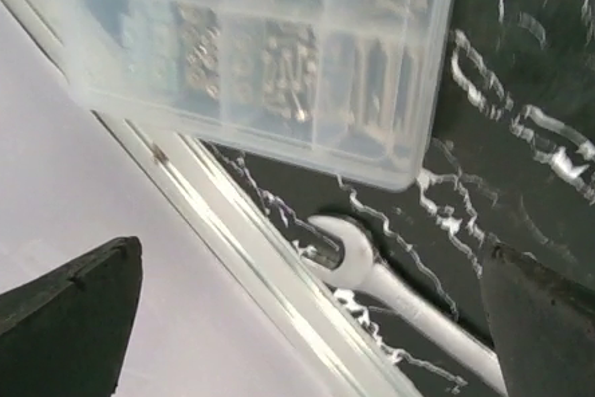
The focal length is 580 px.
distance from fingertips to the wrench? Give it in m. No need to be exact. Number only.
Answer: 0.19
